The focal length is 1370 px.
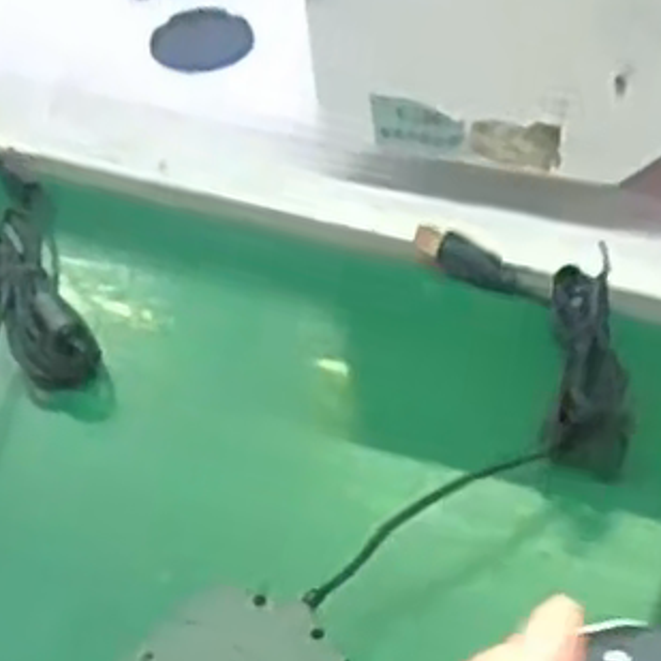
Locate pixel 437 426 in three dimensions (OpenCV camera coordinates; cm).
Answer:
(4.2, 3.8, 53.9)

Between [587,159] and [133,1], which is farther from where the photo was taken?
[133,1]

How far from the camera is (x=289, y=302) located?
0.572 meters

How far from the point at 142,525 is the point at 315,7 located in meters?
0.214

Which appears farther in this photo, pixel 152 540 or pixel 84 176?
pixel 84 176

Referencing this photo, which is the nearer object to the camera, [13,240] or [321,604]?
[321,604]

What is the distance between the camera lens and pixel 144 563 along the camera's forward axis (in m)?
0.497

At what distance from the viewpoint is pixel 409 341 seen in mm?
553

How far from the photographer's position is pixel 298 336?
55.9 cm

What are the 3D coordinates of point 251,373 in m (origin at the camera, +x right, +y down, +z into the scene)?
(-0.031, 0.017, 0.550)

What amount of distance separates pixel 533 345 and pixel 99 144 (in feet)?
0.768

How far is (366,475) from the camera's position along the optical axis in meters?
0.526

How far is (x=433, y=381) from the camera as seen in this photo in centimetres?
54.5

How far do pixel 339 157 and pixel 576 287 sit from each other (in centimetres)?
12.2

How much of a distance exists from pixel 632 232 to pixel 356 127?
122mm

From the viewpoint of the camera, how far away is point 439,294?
56.4 centimetres

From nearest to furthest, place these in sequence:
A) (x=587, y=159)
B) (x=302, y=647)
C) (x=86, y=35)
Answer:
1. (x=302, y=647)
2. (x=587, y=159)
3. (x=86, y=35)

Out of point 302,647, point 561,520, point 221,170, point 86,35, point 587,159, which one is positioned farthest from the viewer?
point 86,35

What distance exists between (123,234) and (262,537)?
0.552 ft

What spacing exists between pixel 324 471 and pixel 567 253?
136 millimetres

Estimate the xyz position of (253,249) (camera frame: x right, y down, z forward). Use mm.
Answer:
(-33, -34, 594)

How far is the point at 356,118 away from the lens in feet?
1.907

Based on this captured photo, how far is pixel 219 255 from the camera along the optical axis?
23.36 inches
